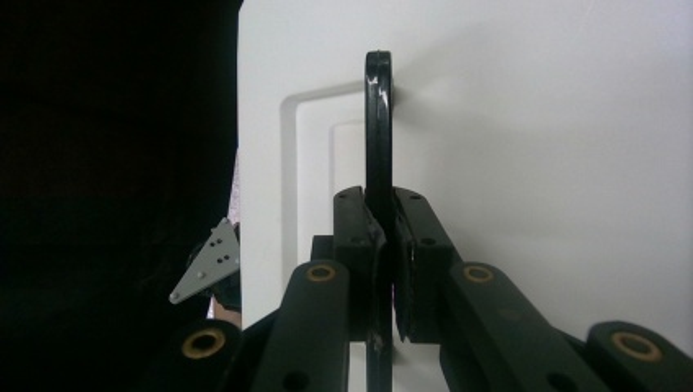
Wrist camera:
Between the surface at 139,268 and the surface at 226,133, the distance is 509 mm.
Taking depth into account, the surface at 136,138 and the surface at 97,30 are 285 mm apart.
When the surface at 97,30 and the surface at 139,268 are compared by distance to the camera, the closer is the surface at 97,30.
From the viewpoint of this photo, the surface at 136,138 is 1018 mm away.
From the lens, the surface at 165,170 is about 1092 mm away.
